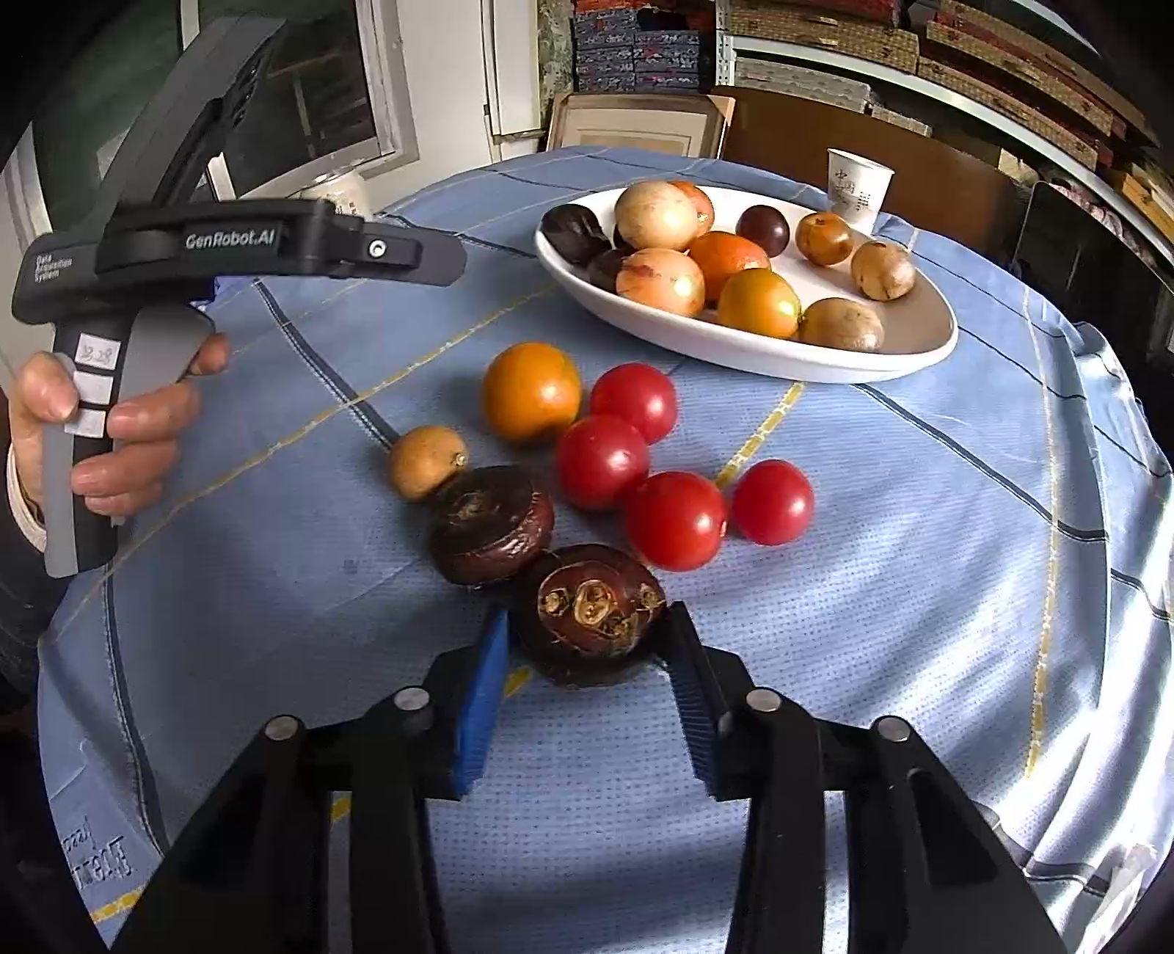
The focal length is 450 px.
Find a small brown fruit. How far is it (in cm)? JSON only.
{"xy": [425, 461], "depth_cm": 14.4}
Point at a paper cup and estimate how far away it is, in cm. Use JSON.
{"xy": [857, 187], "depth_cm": 30.7}
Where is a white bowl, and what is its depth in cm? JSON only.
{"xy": [734, 344], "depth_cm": 15.4}
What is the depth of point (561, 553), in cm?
12.2
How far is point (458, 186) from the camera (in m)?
0.43
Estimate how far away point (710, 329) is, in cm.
15.3
